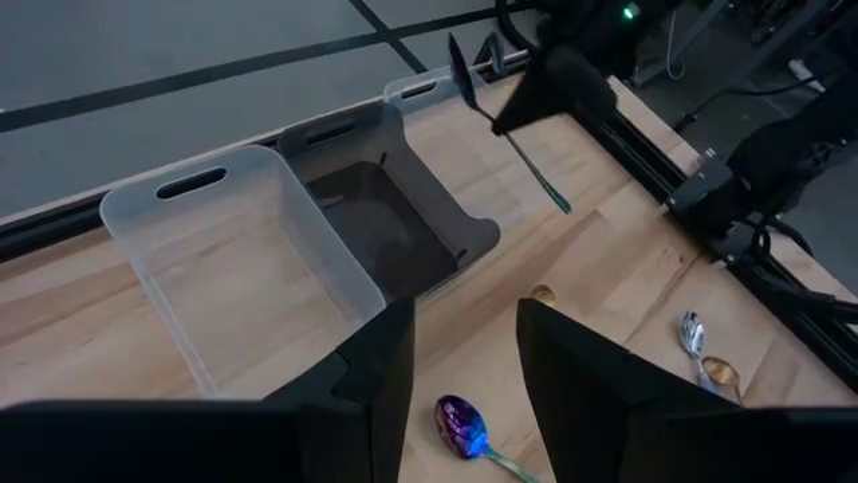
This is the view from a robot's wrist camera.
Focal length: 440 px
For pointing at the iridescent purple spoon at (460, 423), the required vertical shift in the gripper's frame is down.
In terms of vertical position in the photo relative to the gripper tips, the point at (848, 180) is further up.
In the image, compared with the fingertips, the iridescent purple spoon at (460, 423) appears lower.
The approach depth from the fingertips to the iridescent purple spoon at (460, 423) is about 20 centimeters.
